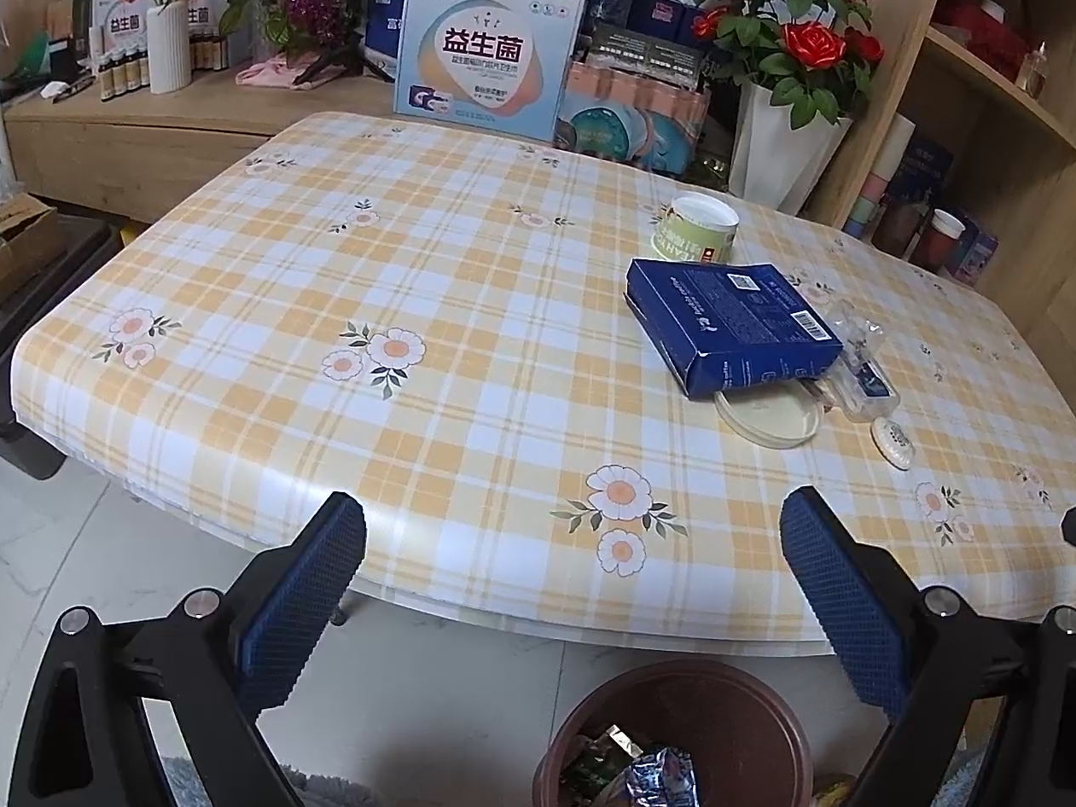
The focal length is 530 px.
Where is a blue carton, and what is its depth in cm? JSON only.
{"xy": [722, 325], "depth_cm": 37.2}
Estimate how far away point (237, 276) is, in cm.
35.8
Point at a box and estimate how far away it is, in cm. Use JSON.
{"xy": [485, 51], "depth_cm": 69.7}
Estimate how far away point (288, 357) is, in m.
0.313
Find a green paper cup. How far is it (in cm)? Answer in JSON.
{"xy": [698, 229], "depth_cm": 48.5}
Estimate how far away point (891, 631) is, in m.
0.060
